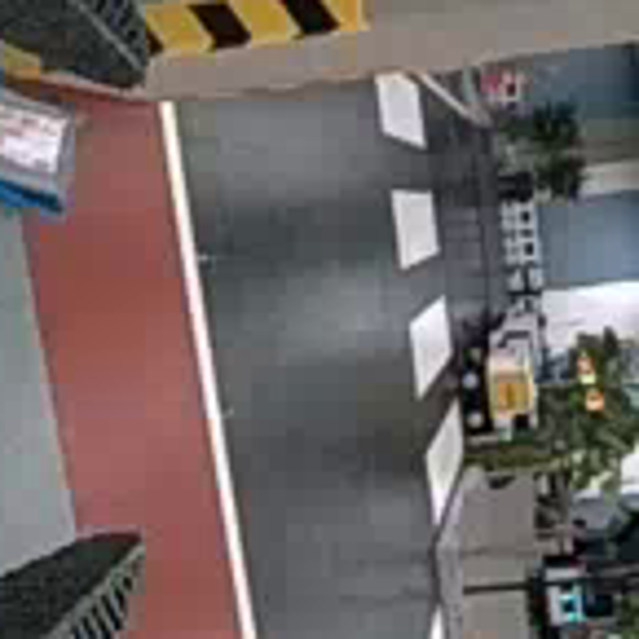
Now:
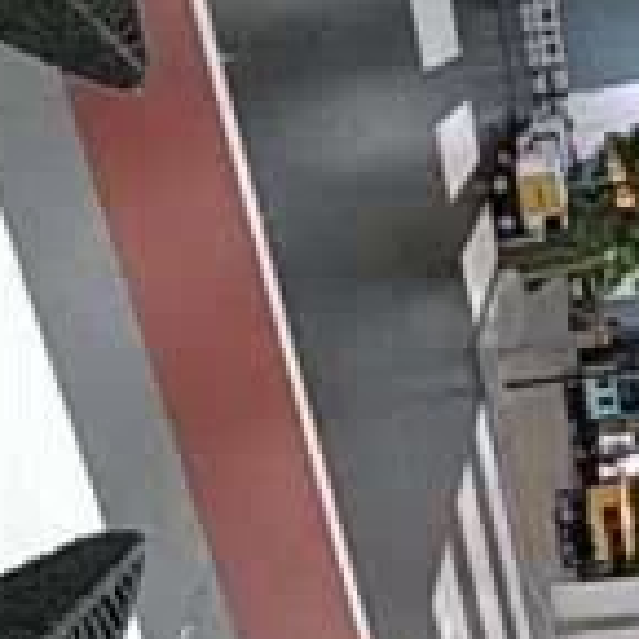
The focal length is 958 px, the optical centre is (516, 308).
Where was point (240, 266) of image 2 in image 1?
[194, 464]
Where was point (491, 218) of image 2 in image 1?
[459, 414]
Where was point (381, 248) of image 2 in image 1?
[343, 445]
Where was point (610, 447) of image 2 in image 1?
out of view
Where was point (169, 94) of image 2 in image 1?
[141, 291]
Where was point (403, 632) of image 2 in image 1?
out of view
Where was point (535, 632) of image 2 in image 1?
out of view
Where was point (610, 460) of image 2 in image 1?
out of view
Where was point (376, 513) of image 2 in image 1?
out of view
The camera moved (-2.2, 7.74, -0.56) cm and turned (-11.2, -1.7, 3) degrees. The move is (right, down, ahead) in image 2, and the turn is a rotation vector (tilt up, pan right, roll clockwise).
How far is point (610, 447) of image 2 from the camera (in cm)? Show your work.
In image 1: out of view, so can't triangulate
Depth by eye ≈ 1013.1 cm
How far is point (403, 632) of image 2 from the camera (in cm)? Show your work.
In image 1: out of view, so can't triangulate
Depth by eye ≈ 406.1 cm
